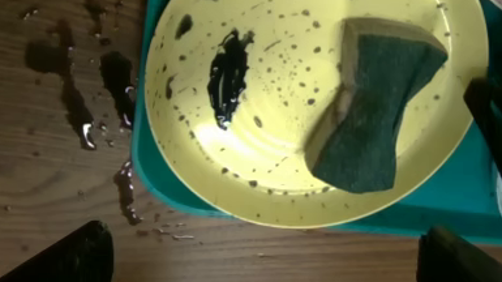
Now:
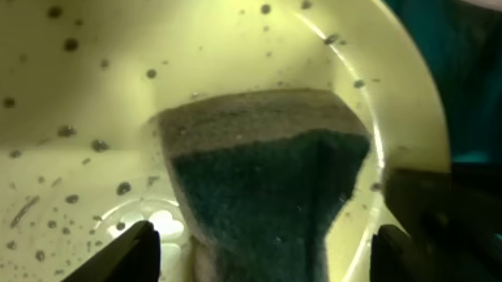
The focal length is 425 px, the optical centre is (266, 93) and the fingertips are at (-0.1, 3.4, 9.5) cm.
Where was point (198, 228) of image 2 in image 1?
[352, 76]
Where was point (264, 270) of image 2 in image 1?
[382, 98]
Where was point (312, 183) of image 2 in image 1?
[417, 64]
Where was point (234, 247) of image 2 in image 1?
[370, 86]
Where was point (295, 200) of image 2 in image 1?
[407, 70]
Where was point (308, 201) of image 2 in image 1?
[412, 73]
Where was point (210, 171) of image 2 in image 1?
[375, 44]
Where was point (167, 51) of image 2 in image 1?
out of view
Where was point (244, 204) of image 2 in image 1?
[384, 64]
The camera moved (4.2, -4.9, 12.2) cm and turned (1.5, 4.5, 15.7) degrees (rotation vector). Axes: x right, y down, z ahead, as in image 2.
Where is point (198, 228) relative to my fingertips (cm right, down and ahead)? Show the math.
In image 1: (352, 76)
Lens distortion: small
With the camera's turn undone = (352, 76) rotated by (-1.5, -4.5, -15.7) degrees = (312, 69)
Shift in y = 69 − 228 = -159 px
Pixels from centre = 69 − 93 = -24 px
Depth = (focal length × move down − pixels from centre × move ahead) / shift = (425 × (-4.9) − (-24) × 12.2) / (-159) = (-2082.5 − (-292.8)) / (-159) = -1789.7 / (-159) = 11.3 cm
Right of the camera = (x − centre x) × depth / focal length = (198 − 266) × 11.3 / 425 = -1.8 cm
Down from the camera = (y − centre y) × depth / focal length = (228 − 93) × 11.3 / 425 = 3.6 cm
Offset = (right, down, depth) − fingertips = (-1.8, 3.6, 11.3) − (-0.1, 3.4, 9.5) = (-1.7, 0.2, 1.8) cm
Is that point where the fingertips would close? maybe
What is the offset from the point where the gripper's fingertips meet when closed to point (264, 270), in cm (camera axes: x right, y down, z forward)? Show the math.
In image 1: (382, 98)
Lens distortion: small
With the camera's turn undone = (382, 98) rotated by (-1.5, -4.5, -15.7) degrees = (346, 82)
Shift in y = 82 − 270 = -188 px
Pixels from centre = 82 − 93 = -11 px
Depth = (focal length × move down − pixels from centre × move ahead) / shift = (425 × (-4.9) − (-11) × 12.2) / (-188) = (-2082.5 − (-134.2)) / (-188) = -1948.3 / (-188) = 10.4 cm
Right of the camera = (x − centre x) × depth / focal length = (264 − 266) × 10.4 / 425 = 0.0 cm
Down from the camera = (y − centre y) × depth / focal length = (270 − 93) × 10.4 / 425 = 4.3 cm
Offset = (right, down, depth) − fingertips = (0.0, 4.3, 10.4) − (-0.1, 3.4, 9.5) = (0.1, 0.9, 0.9) cm
Is that point where the fingertips would close? maybe
